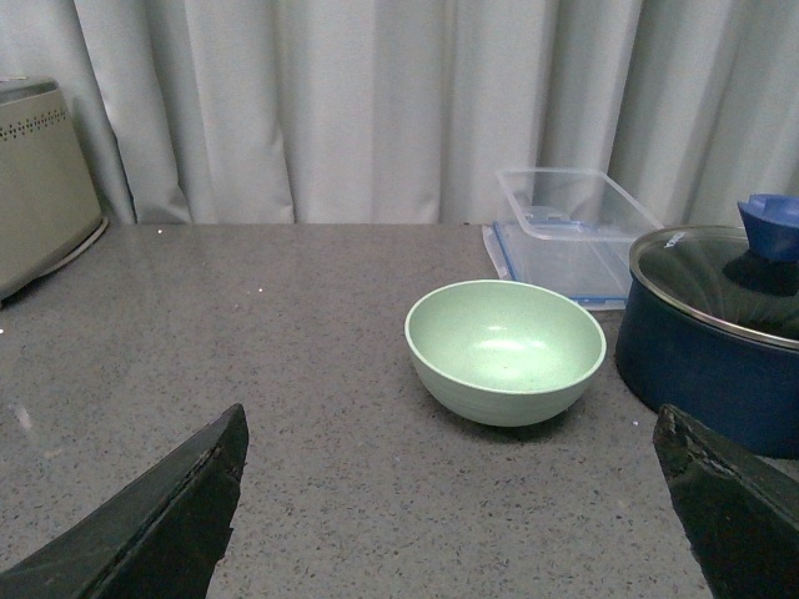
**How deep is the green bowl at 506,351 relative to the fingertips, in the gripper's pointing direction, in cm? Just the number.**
25.4

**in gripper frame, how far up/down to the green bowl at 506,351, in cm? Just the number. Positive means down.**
16.3

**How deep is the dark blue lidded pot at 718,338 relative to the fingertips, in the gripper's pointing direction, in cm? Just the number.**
17.4

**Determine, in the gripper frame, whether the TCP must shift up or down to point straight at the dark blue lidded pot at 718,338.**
down

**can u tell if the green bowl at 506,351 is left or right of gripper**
right

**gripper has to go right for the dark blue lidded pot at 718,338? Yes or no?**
yes

